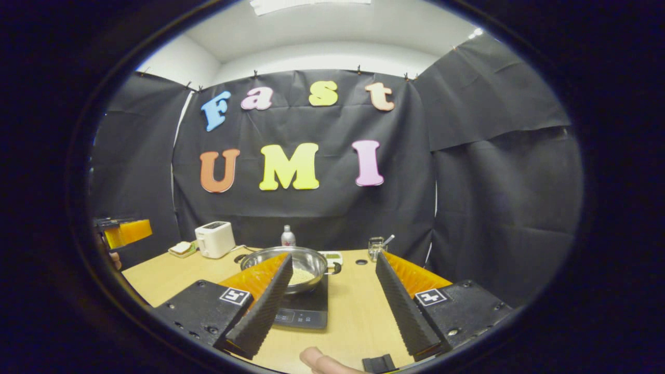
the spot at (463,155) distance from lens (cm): 63.7
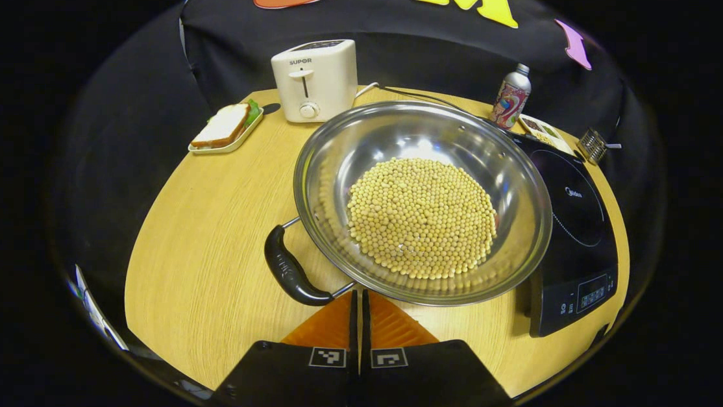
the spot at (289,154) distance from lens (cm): 29.5
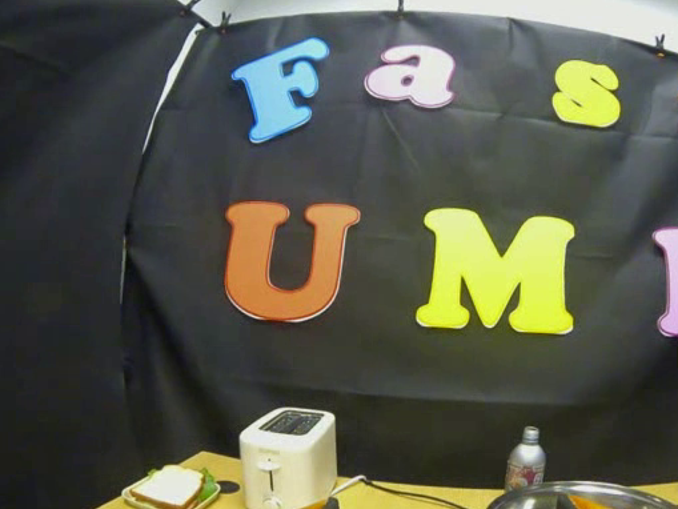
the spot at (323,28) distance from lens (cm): 109.4
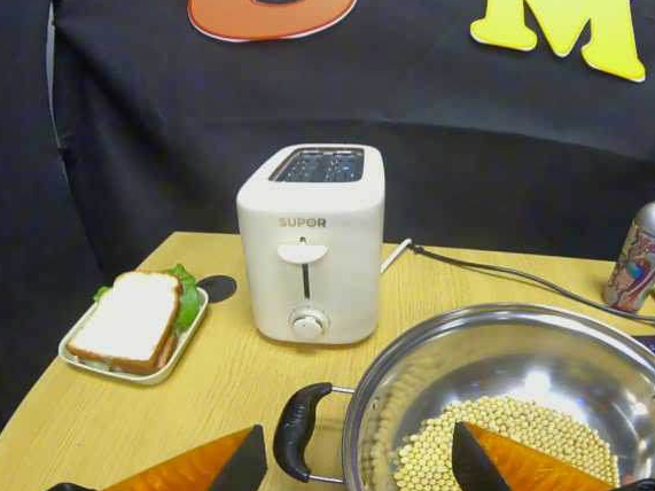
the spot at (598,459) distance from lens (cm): 17.1
